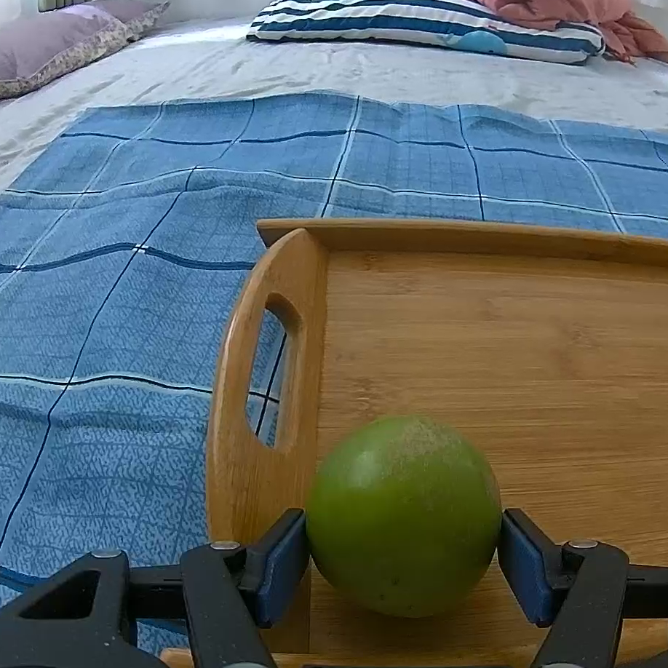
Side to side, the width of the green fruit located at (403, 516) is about 0.050 meters.
